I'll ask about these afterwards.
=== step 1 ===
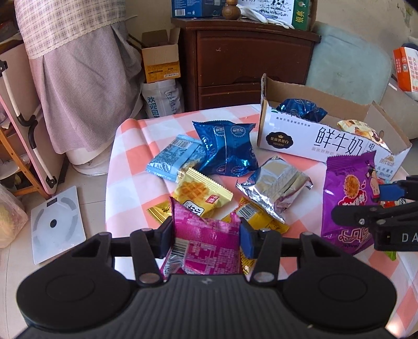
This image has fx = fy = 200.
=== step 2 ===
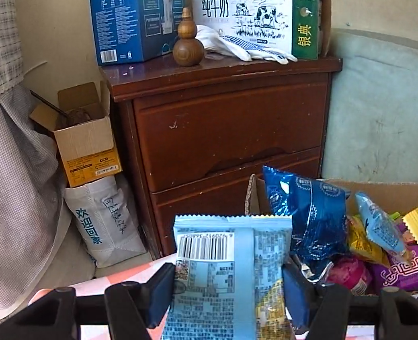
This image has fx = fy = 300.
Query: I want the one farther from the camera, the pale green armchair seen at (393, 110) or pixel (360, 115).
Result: pixel (360, 115)
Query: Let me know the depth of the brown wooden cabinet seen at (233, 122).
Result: 56.9 centimeters
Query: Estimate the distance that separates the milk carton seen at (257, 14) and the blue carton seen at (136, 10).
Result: 25.1 centimeters
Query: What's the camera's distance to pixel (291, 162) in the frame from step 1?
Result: 28.1 centimeters
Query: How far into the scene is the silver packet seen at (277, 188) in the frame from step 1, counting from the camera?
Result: 20.9 centimeters
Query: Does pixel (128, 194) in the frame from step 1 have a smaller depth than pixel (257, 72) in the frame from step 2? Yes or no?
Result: yes
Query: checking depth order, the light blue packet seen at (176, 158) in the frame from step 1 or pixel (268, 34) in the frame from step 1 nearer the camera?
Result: the light blue packet seen at (176, 158) in the frame from step 1
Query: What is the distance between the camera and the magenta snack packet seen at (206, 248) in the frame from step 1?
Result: 12.3 centimeters
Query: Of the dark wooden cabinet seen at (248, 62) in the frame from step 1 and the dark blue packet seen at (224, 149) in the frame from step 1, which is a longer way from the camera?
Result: the dark wooden cabinet
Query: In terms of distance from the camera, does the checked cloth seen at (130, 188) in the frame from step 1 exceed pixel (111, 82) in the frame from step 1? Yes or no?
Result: no
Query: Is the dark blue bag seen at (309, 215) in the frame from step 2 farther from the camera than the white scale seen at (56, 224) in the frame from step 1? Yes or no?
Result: no
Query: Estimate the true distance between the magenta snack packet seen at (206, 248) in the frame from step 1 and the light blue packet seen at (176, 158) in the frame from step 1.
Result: 16.4 centimeters
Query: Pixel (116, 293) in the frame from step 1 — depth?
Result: 4.8 centimeters
